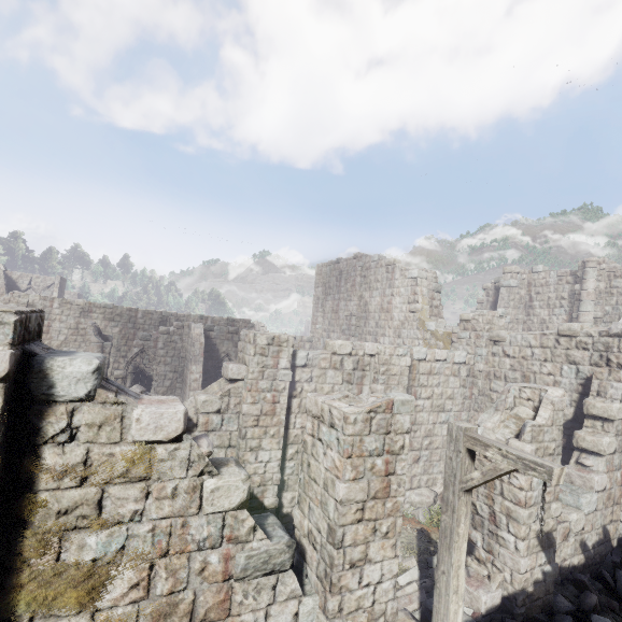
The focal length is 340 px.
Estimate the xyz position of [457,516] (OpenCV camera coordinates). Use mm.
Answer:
(2085, 2920, 4886)

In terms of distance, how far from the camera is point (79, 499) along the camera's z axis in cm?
382

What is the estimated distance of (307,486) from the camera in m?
5.96

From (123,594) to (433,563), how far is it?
838 centimetres

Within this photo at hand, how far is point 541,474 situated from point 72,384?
538 cm

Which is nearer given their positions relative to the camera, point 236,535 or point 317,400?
point 236,535

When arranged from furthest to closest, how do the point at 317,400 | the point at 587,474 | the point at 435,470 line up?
the point at 435,470 → the point at 587,474 → the point at 317,400

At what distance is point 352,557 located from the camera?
5178 mm

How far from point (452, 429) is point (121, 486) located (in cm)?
450

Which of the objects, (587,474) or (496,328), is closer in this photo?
(587,474)

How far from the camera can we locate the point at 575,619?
749cm

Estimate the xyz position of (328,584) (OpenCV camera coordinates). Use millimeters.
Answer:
(263, 4078, 5076)

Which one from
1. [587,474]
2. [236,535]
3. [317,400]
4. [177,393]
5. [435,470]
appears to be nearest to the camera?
[236,535]

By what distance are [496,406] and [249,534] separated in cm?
697

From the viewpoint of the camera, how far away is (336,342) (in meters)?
11.4

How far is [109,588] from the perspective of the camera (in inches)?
154

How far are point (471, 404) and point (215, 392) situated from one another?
420 inches

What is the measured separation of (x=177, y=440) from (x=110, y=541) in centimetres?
129

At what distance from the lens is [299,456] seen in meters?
10.7

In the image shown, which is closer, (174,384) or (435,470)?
(435,470)

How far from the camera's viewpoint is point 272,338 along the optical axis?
391 inches

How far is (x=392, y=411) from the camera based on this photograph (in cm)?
557

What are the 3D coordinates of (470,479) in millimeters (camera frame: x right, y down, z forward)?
(2219, 2348, 4788)
